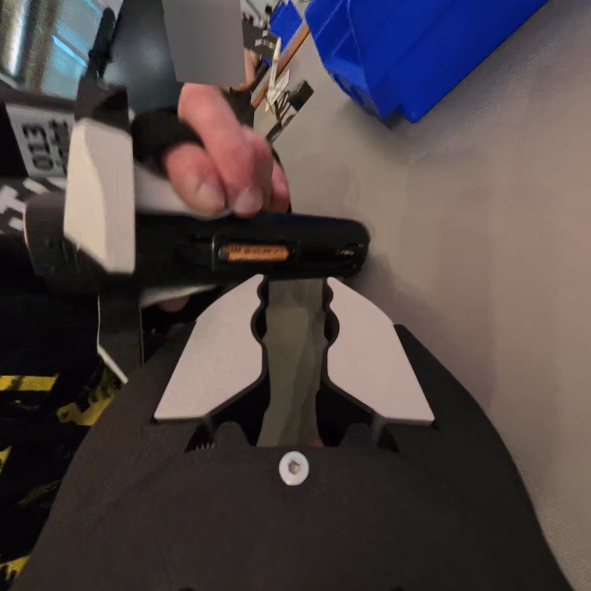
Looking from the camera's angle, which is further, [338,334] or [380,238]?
[380,238]

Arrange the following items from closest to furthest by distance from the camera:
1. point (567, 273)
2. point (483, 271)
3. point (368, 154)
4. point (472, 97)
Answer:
1. point (567, 273)
2. point (483, 271)
3. point (472, 97)
4. point (368, 154)

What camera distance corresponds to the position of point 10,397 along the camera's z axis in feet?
0.607

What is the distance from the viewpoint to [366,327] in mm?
92

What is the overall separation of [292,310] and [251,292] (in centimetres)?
12.1

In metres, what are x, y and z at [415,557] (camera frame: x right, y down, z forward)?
(0.019, 0.041, 0.039)

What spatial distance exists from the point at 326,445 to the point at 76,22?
5.518m

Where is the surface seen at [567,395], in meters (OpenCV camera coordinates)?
(0.099, 0.036, 0.090)

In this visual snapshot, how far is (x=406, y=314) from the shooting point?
14.8 centimetres

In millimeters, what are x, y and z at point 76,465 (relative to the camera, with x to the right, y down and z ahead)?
(-46, 36, 52)

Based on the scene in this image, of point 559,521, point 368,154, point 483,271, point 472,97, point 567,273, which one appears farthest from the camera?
point 368,154

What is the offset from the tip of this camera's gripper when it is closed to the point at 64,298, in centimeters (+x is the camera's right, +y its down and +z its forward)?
(-24.9, 1.2, 12.3)

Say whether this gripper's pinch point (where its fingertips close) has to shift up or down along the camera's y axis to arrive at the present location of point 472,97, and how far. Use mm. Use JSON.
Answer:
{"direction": "up", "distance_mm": 138}

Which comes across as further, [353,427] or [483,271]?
[483,271]

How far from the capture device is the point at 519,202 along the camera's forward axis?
13.0cm

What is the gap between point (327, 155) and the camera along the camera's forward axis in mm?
319

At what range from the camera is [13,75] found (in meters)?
3.118

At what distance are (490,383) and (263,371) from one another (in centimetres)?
10.0

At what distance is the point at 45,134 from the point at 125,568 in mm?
206

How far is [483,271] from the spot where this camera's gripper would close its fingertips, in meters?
0.098

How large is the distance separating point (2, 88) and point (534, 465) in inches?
11.46

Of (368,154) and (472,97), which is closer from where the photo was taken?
(472,97)

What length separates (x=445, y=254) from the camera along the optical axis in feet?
0.483

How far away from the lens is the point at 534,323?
105 millimetres

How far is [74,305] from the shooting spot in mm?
264

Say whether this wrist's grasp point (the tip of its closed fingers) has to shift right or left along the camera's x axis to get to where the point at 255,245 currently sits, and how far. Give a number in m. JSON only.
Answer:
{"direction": "left", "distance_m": 0.020}

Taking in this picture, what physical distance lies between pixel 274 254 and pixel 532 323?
4.70 inches
